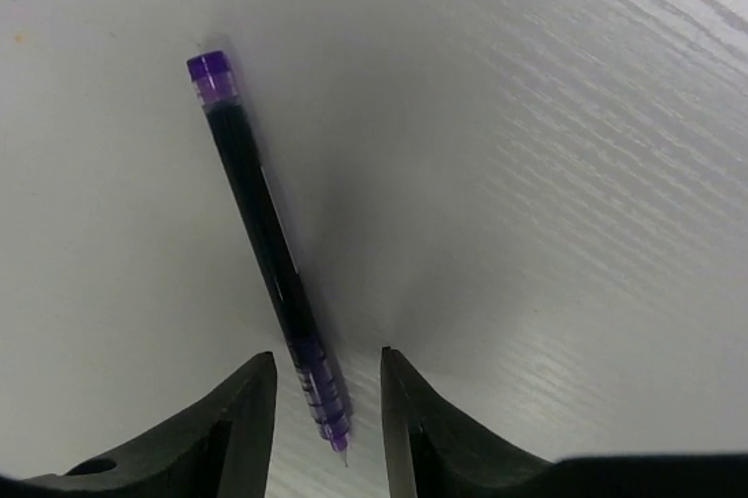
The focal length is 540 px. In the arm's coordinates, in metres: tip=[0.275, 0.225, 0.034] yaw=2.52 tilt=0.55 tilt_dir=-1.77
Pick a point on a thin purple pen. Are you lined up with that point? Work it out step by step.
Thin purple pen: pixel (212, 75)
Where the gripper would land: (336, 347)
Error right in the picture ~ -0.026 m
Error up in the picture ~ 0.074 m
Picture right, in the arm's axes = (cos(yaw), sin(yaw)) = (cos(2.52), sin(2.52)) = (-0.813, 0.582)
Picture up, in the arm's axes = (-sin(yaw), cos(yaw)) = (-0.582, -0.813)
Move = error right * picture right + error up * picture up = -0.026 * (-0.813, 0.582) + 0.074 * (-0.582, -0.813) = (-0.022, -0.075) m
New position = tip + move = (0.275, 0.225) + (-0.022, -0.075) = (0.253, 0.150) m
Distance to move = sqrt((-0.022)**2 + (-0.075)**2) = 0.078 m
Lined up (within 0.02 m)? 0.078 >= 0.02, so no
